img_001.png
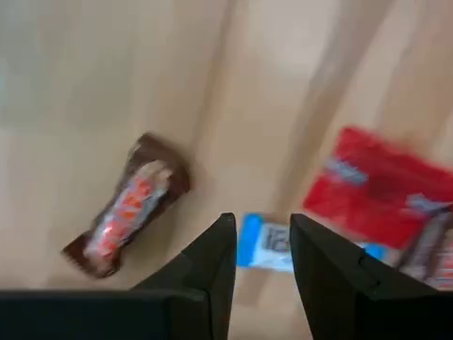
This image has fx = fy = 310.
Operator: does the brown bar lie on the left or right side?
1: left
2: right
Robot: 1
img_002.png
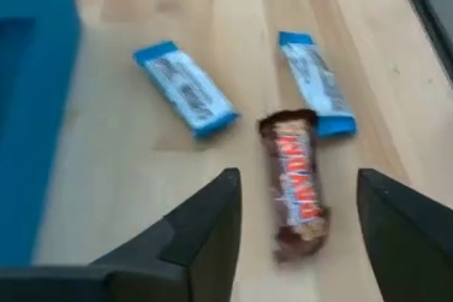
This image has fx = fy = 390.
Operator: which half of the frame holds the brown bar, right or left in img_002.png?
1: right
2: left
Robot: 1
